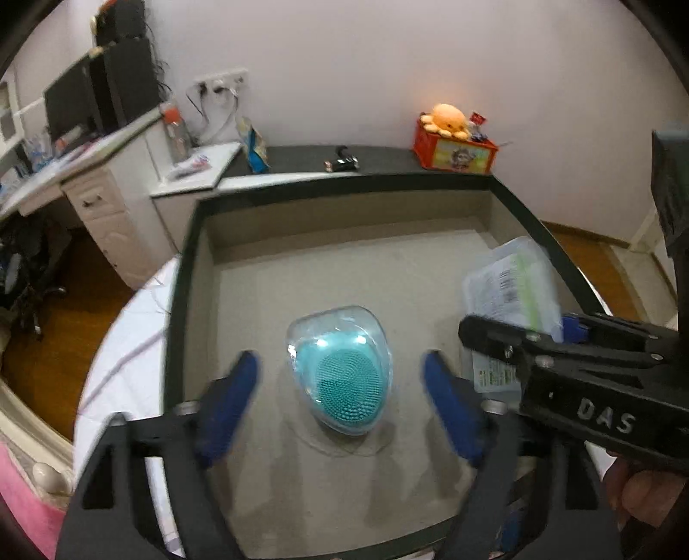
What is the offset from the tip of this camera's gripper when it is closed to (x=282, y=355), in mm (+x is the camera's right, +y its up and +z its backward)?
(-35, -11, -31)

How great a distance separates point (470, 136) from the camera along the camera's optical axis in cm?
91.4

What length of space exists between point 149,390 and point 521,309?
0.233m

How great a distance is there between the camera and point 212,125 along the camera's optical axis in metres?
0.945

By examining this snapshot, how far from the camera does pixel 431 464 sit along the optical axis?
0.390 feet

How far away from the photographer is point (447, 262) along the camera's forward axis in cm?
21.4

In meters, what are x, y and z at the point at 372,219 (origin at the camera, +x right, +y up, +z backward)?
(0.030, 0.056, -0.225)

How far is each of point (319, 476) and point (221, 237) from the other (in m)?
0.187

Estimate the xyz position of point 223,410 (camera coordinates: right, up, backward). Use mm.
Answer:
(-38, -42, -75)

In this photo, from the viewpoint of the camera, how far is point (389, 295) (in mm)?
192

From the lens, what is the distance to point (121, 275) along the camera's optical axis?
933 millimetres

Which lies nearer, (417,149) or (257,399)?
(257,399)

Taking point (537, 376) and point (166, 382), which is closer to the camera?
point (537, 376)

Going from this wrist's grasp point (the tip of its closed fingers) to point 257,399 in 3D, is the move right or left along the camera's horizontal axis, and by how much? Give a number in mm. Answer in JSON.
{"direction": "left", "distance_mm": 48}

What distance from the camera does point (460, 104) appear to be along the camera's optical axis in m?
0.898

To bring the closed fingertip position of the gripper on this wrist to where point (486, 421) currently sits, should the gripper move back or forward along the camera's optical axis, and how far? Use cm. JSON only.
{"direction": "back", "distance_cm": 6.4}

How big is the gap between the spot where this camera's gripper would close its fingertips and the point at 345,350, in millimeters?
4

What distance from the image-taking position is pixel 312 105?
0.935 meters

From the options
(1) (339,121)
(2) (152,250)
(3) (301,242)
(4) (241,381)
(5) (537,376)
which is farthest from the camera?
(1) (339,121)

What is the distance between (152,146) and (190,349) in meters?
1.080

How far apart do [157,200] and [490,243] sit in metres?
1.079

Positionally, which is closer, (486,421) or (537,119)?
(486,421)

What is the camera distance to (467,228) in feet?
0.807

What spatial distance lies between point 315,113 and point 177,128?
605 millimetres

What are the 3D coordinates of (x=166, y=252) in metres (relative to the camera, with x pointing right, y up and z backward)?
(-0.742, 0.136, -0.973)

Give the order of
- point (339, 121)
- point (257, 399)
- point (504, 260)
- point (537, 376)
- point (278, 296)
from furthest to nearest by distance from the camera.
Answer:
point (339, 121)
point (278, 296)
point (257, 399)
point (504, 260)
point (537, 376)

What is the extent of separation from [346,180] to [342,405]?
0.530 ft
